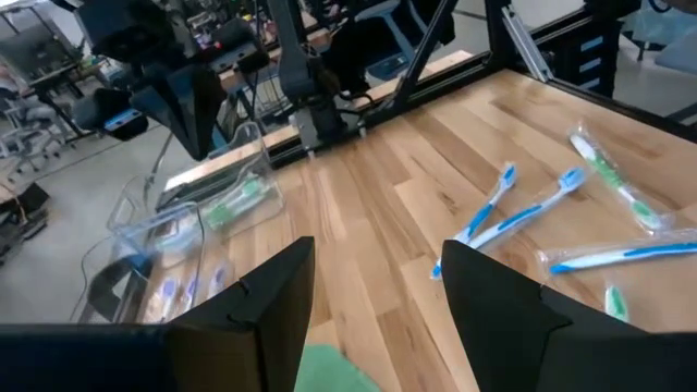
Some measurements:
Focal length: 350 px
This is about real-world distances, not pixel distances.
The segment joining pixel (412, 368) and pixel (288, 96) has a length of 486 mm.
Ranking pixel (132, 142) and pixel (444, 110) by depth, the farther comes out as pixel (132, 142).
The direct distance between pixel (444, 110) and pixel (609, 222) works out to 353 mm.
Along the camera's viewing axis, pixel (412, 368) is 311 mm out.
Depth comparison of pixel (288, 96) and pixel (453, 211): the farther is pixel (288, 96).
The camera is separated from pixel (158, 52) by 314 mm.
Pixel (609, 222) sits 350 mm from the camera.
